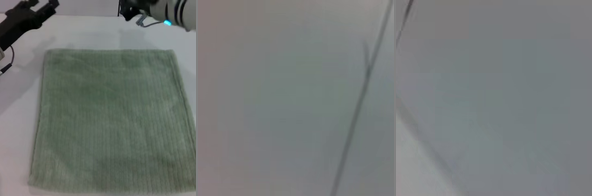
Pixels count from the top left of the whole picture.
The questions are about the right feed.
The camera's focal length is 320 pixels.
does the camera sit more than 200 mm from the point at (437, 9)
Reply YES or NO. YES.
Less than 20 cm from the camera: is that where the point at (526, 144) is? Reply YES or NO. NO.
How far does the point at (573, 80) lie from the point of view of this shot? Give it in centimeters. 34.9
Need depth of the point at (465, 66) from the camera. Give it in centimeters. 43.9
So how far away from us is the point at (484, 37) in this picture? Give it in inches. 16.5
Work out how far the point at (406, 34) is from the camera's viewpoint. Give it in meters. 0.505
